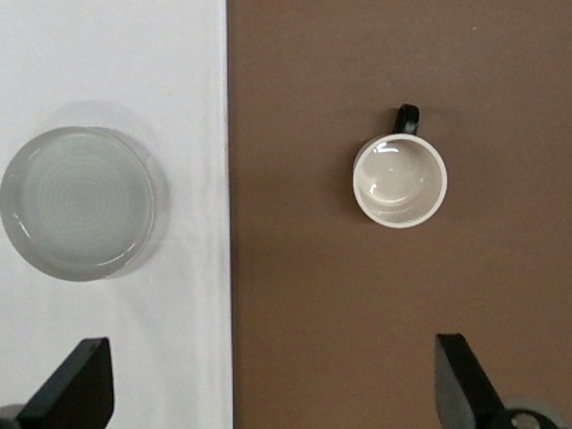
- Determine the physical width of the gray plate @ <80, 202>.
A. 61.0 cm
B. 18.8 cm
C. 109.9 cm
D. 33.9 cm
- B
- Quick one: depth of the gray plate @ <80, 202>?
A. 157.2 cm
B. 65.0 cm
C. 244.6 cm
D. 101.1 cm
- B
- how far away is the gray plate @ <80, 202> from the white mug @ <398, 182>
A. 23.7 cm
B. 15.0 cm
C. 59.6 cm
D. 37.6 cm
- D
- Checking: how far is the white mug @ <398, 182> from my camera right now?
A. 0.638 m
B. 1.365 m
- A
